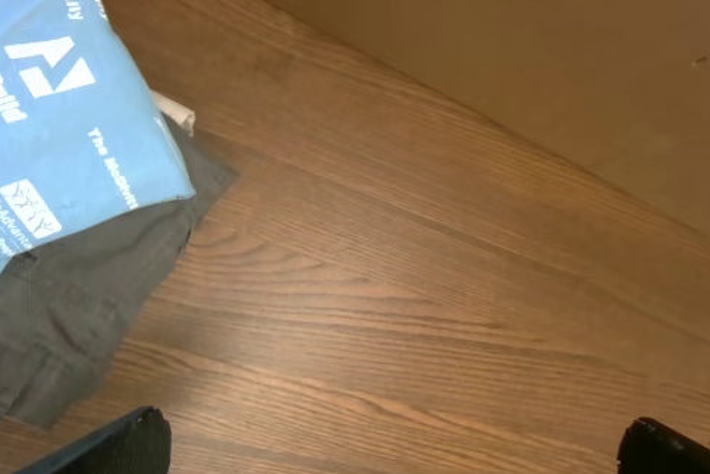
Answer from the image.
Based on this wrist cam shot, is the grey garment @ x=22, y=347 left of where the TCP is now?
Yep

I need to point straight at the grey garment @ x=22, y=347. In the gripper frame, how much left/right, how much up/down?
Go 10.3 inches left and 4.9 inches down.

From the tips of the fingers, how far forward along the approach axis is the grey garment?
I'd say 7.9 inches.

